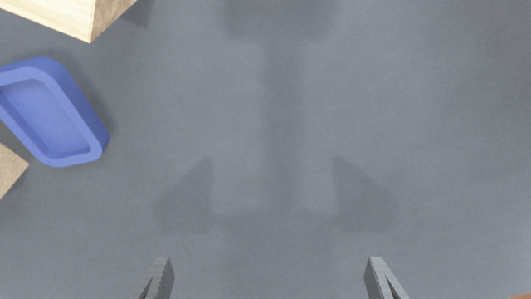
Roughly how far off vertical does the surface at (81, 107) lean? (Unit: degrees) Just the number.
0
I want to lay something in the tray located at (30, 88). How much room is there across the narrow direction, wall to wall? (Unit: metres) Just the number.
0.04
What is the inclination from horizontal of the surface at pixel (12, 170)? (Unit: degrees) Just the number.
90
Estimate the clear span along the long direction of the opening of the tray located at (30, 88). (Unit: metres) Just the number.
0.06
